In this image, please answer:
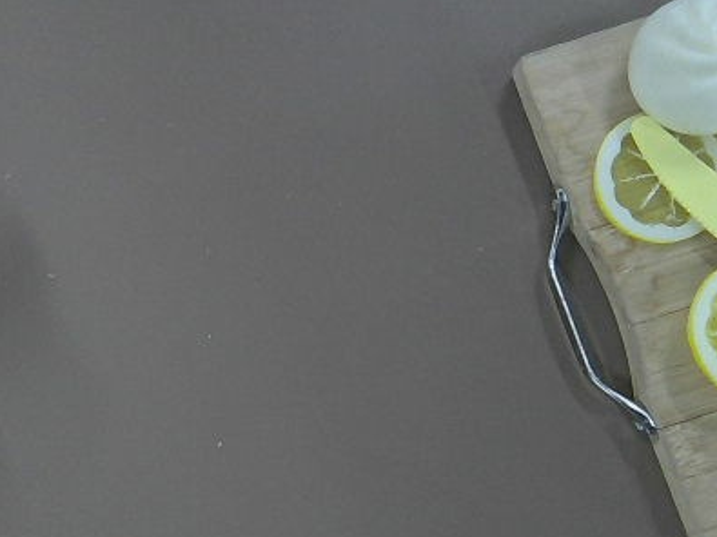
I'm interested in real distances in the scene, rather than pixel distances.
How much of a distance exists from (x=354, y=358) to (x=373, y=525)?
0.236 ft

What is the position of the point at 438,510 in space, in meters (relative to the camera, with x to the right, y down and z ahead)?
(0.034, 0.104, 0.361)

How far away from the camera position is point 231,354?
36.9 centimetres

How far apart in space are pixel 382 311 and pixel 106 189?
0.451 feet

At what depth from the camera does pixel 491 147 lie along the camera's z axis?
39.4cm

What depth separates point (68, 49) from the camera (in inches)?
15.49

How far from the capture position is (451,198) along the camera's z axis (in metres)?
0.389

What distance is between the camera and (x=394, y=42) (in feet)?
1.320

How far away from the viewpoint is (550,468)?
0.367 metres

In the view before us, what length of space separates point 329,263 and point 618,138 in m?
0.135

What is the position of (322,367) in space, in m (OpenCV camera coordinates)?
(-0.016, 0.044, 0.371)

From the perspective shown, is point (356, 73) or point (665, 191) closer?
point (665, 191)

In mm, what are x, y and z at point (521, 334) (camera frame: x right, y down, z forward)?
(71, 29, 378)

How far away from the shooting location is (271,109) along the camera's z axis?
39.3 centimetres

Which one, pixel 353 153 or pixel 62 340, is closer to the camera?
pixel 62 340

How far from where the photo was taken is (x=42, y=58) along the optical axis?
1.286 ft

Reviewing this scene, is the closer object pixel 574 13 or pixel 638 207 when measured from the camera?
pixel 638 207

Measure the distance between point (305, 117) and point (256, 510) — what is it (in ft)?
0.587

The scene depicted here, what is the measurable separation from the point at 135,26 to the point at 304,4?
8.0cm

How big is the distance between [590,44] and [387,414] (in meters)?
0.187

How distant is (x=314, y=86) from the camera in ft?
1.299
